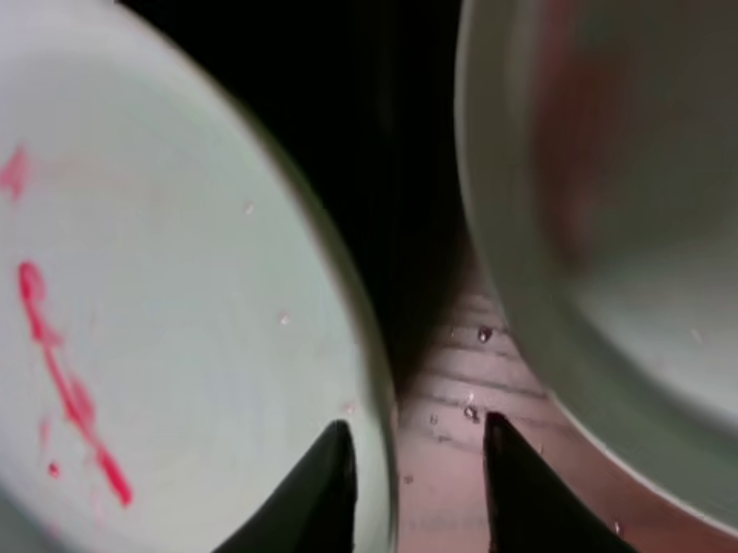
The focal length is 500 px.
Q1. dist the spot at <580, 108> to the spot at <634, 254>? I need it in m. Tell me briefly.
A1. ~0.033 m

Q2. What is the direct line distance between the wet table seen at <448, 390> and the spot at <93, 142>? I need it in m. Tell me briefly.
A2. 0.107 m or so.

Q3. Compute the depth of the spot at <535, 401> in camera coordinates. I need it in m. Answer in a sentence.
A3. Its depth is about 0.122 m.

